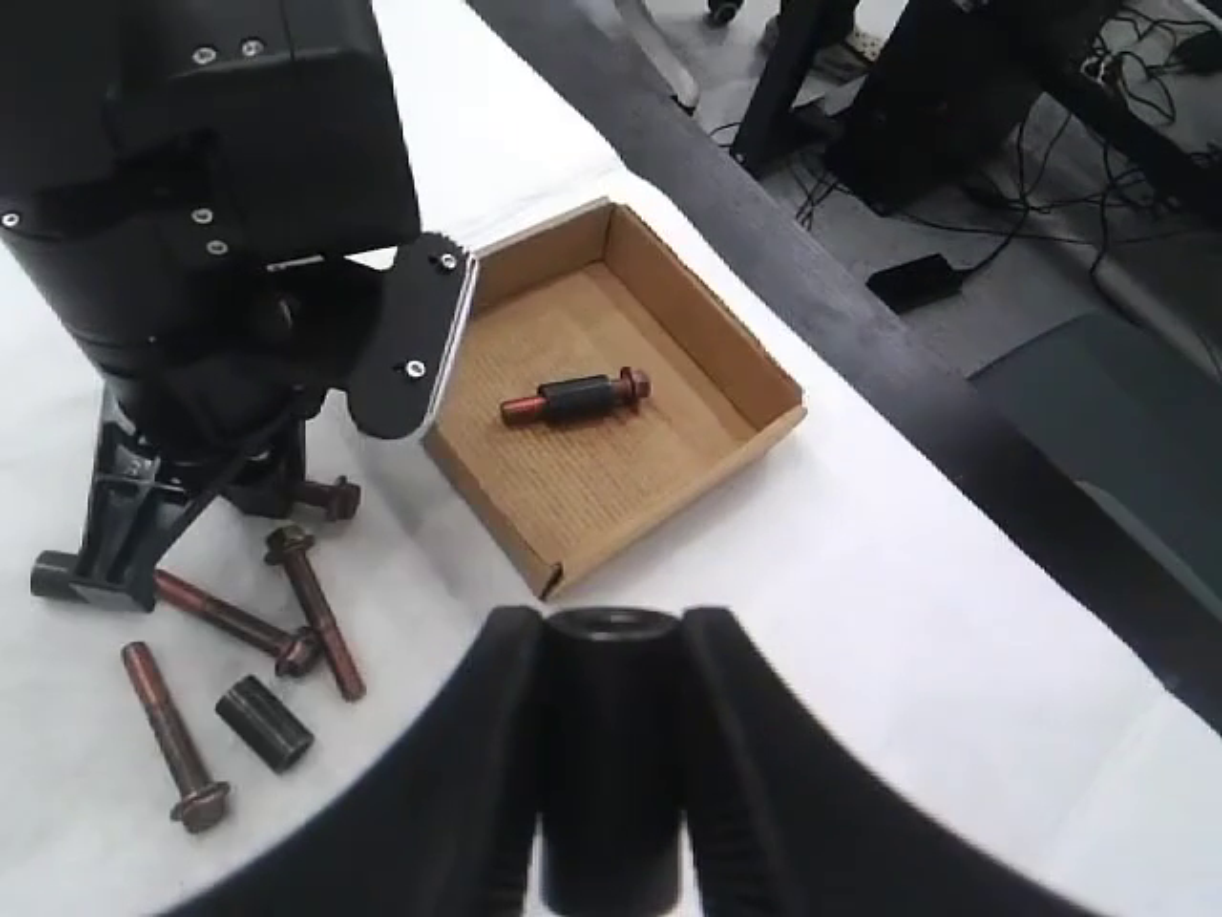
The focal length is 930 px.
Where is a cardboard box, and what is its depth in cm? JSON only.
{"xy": [705, 325], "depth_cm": 47.6}
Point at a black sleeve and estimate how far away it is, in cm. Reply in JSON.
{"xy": [264, 723], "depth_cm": 34.3}
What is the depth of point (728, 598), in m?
0.43
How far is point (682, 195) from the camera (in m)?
0.56
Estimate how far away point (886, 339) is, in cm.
54.0
